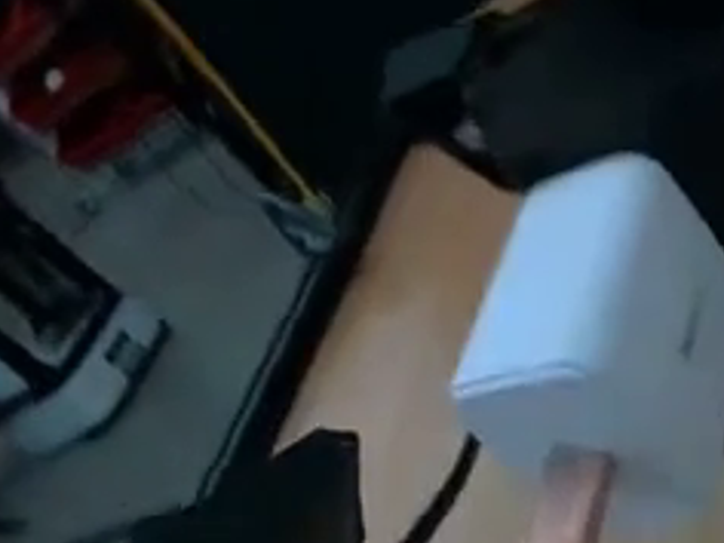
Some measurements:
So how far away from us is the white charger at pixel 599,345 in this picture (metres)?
About 0.133 metres
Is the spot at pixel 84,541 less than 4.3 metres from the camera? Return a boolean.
True
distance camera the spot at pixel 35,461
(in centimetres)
About 363.7 centimetres
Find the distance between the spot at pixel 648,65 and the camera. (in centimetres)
About 15.5 centimetres
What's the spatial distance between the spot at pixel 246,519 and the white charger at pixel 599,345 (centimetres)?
About 6.7 centimetres
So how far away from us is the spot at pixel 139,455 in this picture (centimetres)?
About 302.6 centimetres
